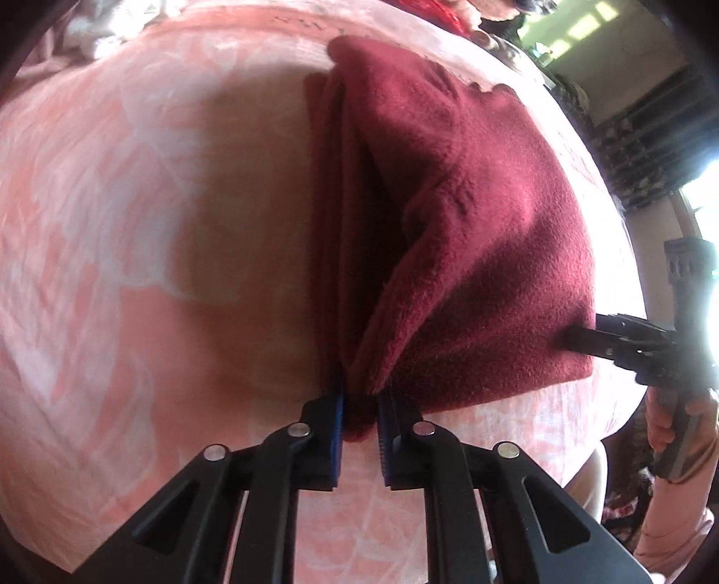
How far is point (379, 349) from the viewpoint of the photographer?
89 mm

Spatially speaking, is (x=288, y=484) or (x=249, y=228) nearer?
(x=288, y=484)

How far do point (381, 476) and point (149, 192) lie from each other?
0.20 metres

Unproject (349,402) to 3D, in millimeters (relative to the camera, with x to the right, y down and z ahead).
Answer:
(-3, 36, 97)

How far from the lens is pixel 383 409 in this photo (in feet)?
0.28

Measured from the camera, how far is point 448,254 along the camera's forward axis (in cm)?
8.8

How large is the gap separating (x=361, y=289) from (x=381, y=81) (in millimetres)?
108

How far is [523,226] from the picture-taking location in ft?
0.39

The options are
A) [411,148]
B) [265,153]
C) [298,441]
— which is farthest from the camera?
[265,153]

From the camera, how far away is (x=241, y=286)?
123 mm

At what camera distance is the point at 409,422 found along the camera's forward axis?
0.258ft

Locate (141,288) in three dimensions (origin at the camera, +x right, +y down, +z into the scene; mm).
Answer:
(-105, -8, 104)

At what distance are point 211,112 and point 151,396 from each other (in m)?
0.18

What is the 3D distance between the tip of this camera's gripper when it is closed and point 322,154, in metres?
0.12

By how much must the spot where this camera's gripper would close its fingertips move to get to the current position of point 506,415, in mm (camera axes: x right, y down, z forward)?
(106, 45, 35)

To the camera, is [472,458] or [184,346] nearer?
[472,458]

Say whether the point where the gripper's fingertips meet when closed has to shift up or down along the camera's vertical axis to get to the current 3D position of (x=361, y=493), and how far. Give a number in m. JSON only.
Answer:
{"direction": "down", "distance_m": 0.063}

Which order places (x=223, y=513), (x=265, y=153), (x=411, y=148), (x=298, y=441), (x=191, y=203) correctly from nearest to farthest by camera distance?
1. (x=223, y=513)
2. (x=298, y=441)
3. (x=411, y=148)
4. (x=191, y=203)
5. (x=265, y=153)

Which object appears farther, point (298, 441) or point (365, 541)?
point (365, 541)

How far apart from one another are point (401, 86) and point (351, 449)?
0.626 ft

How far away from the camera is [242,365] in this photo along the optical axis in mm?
116

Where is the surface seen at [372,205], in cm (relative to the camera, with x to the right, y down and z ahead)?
(0.6, -4.1, 11.0)

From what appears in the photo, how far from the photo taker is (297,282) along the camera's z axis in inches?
5.22

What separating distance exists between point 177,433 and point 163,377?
1.06 inches

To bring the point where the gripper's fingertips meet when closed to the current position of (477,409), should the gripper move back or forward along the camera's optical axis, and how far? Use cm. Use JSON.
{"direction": "forward", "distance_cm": 2.6}

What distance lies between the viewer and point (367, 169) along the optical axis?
0.11m
